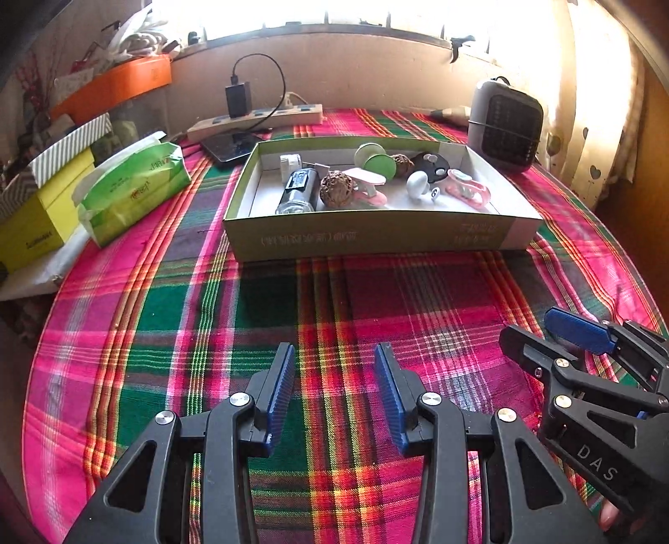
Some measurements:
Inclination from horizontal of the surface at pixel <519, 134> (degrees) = 82
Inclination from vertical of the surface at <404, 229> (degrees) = 0
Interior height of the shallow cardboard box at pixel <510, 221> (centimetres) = 3.4
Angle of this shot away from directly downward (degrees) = 42
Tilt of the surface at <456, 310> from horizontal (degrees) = 0
